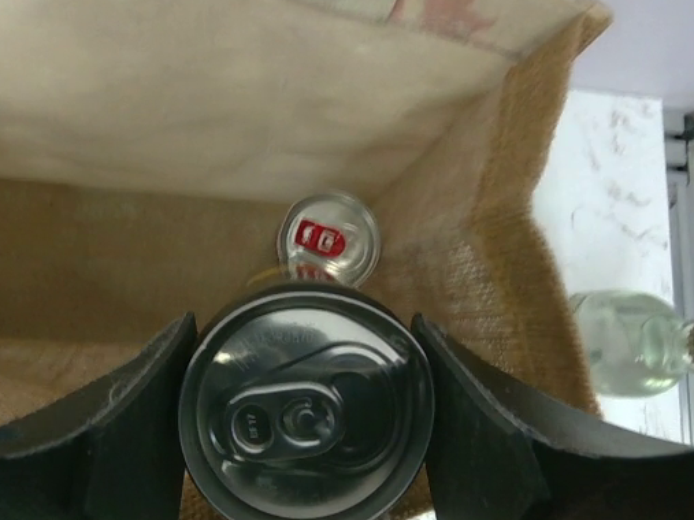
* **depth to the surface at (347, 264):** 266 millimeters
* **3D distance between the surface at (441, 143) and the surface at (55, 225):** 269 millimeters
* **camera proximity the surface at (267, 262) vs the surface at (441, 143):** The surface at (441, 143)
* **the surface at (71, 93) camera range:** 229 millimeters
* **far object the surface at (466, 397) vs the surface at (55, 225):** The surface at (55, 225)
* **range to the surface at (153, 215):** 372 millimeters
